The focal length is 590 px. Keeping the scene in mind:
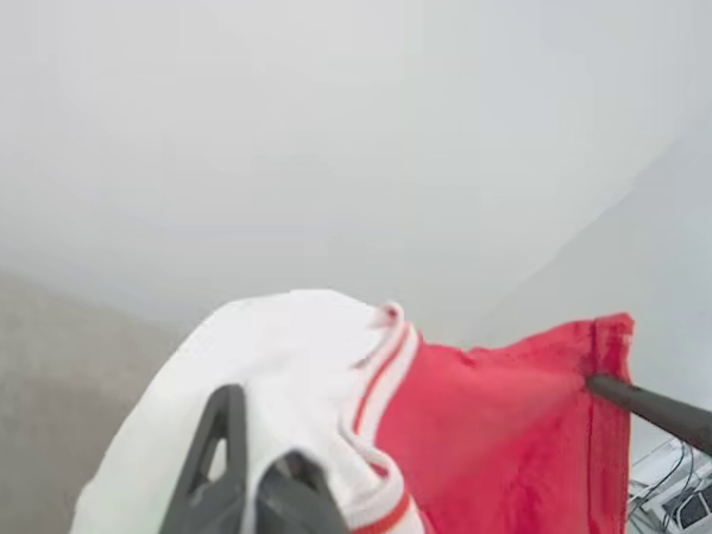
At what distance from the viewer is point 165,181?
1.691 feet

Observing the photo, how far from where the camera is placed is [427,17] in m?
0.511

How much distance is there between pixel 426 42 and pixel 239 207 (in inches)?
8.44

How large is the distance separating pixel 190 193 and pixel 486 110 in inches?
11.32

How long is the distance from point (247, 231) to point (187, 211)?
0.219 ft

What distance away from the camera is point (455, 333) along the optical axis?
80.5cm

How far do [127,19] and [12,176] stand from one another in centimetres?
16.1

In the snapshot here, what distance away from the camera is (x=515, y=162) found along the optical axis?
65.2 centimetres

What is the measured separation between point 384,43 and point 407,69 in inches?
1.37

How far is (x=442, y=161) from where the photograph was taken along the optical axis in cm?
61.4

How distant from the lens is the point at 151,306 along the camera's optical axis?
1.929 feet

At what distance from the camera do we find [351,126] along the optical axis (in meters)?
0.552

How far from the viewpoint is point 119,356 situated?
0.336 m

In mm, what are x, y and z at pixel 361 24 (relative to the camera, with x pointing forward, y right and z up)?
(494, 2, 193)

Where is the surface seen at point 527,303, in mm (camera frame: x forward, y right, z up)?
(814, 215, -49)

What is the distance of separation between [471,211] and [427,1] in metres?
0.237

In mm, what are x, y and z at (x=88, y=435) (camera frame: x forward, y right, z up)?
(269, -131, -83)

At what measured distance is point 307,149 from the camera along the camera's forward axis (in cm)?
55.0
